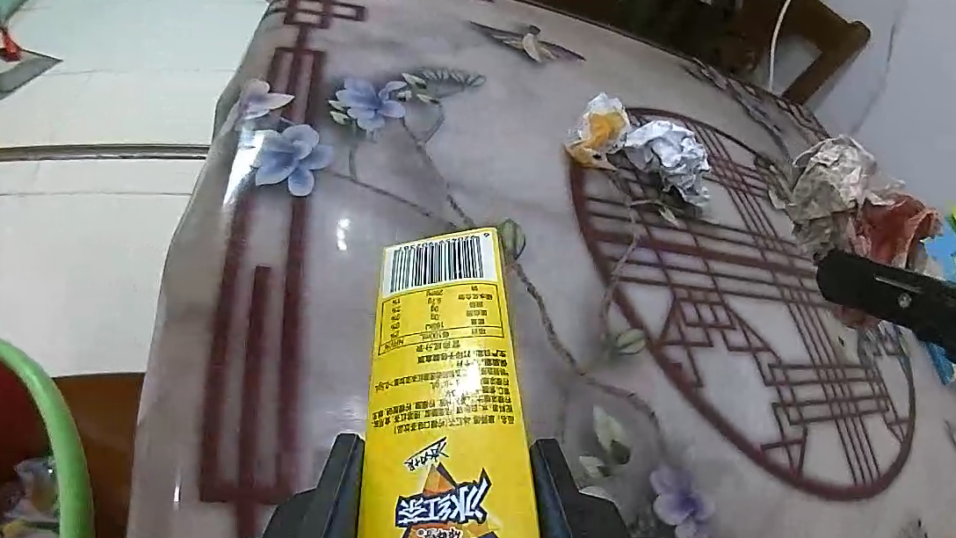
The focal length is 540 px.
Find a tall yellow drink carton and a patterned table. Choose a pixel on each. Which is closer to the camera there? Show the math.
Tall yellow drink carton: at (445, 397), depth ≈ 11.8 cm
Patterned table: at (717, 345), depth ≈ 33.2 cm
Comparison: 11.8 < 33.2
Closer: tall yellow drink carton
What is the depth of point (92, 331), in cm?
95.2
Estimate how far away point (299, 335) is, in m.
0.252
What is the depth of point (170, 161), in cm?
126.5
